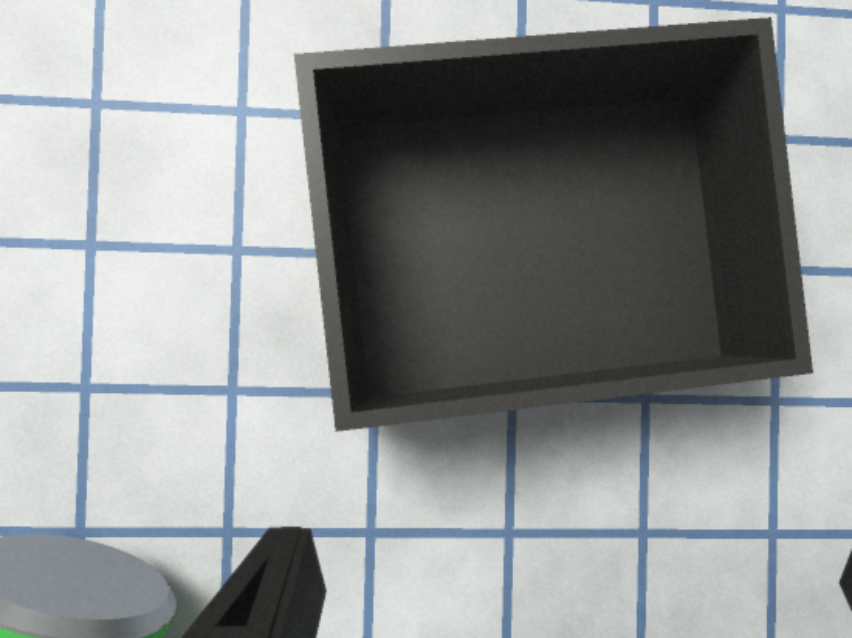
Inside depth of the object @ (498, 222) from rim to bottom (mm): 58
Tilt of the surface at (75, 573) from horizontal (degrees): 90
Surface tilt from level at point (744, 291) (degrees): 90
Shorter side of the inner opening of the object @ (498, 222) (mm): 99
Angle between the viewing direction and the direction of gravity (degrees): 2
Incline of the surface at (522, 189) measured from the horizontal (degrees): 0
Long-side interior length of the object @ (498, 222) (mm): 134
